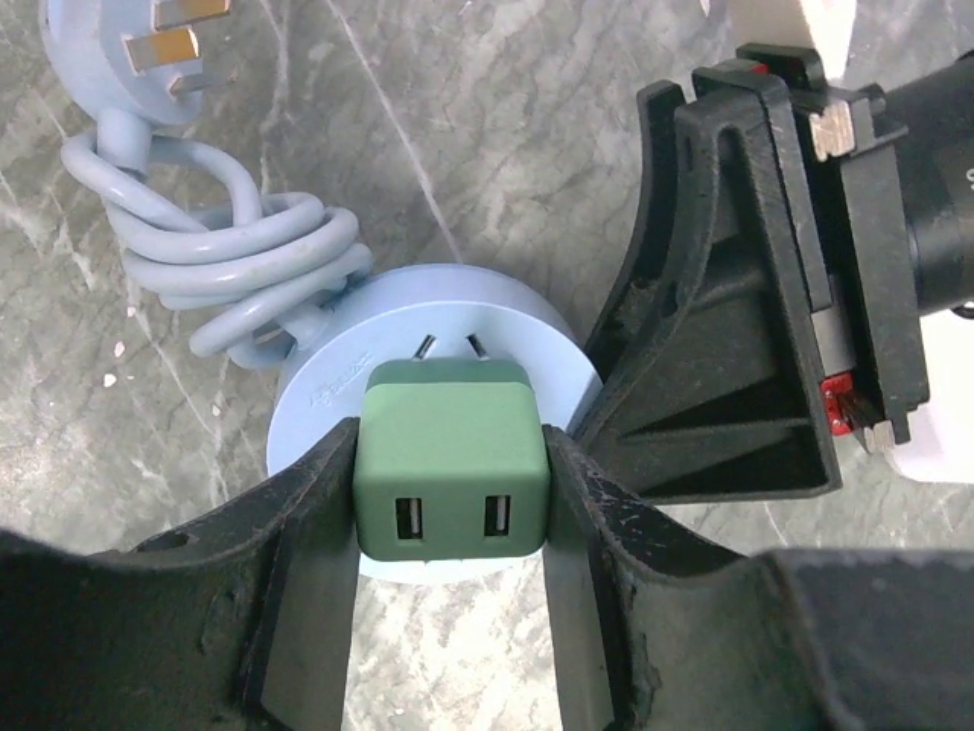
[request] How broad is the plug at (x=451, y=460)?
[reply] ~3.9 centimeters
